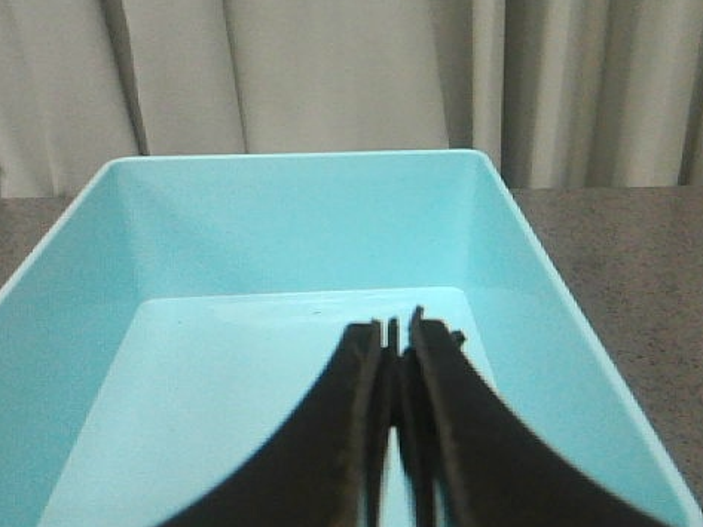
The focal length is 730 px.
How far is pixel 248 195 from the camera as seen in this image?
47.5 centimetres

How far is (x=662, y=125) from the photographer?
2.146 ft

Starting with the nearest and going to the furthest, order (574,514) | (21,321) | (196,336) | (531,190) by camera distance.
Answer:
(574,514)
(21,321)
(196,336)
(531,190)

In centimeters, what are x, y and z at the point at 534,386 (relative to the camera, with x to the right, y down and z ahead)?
(8.5, 5.7, 34.1)

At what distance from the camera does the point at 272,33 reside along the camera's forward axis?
0.623 m

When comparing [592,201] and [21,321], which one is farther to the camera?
[592,201]

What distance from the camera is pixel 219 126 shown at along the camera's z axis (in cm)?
64.2

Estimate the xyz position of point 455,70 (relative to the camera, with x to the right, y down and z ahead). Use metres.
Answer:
(0.092, -0.171, 0.631)

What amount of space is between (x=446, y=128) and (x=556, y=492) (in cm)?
60.3

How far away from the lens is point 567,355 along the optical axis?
296 mm

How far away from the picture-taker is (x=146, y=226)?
18.94 inches

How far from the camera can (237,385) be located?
1.383 ft

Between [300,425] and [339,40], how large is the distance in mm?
568

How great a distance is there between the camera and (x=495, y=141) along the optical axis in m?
0.659

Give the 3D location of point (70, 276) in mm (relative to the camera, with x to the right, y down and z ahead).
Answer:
(-143, 6, 384)

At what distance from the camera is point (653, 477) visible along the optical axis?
0.724 feet

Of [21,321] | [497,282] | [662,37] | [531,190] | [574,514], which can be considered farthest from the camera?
[531,190]

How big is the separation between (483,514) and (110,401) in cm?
37.7

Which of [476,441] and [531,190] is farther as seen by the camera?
[531,190]

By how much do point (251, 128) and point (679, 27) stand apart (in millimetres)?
388

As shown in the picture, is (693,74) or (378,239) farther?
(693,74)

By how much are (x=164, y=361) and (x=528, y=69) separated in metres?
0.409

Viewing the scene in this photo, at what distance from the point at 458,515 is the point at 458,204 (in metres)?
0.423
